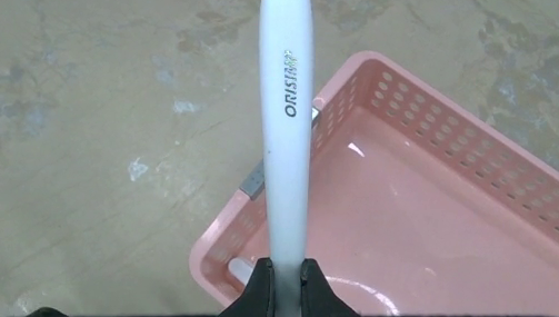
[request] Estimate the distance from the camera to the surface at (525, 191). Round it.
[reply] 37 cm
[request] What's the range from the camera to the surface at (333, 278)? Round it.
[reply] 39 cm
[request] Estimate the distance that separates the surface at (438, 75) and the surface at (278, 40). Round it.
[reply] 35 cm
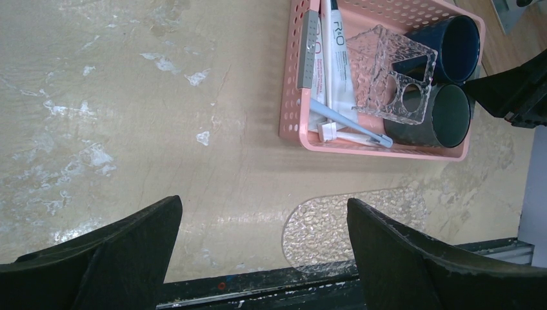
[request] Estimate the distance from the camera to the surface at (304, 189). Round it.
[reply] 40 cm
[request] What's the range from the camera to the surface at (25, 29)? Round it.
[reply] 26 cm
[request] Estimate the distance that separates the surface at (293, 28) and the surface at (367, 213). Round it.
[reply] 30 cm
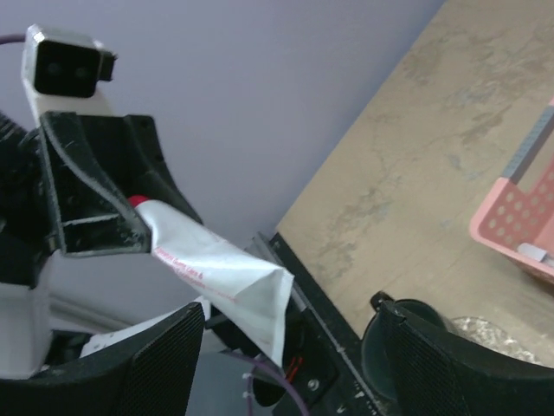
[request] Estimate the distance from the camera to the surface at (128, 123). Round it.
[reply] 29 cm
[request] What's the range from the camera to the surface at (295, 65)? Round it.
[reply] 70 cm
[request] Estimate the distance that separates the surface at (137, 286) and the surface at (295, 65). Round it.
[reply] 53 cm
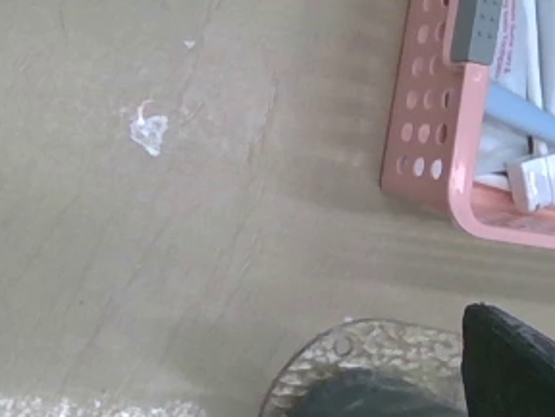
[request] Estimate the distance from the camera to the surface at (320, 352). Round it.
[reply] 40 cm
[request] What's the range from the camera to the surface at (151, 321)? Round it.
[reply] 37 cm
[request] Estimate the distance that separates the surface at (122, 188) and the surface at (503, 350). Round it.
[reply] 25 cm
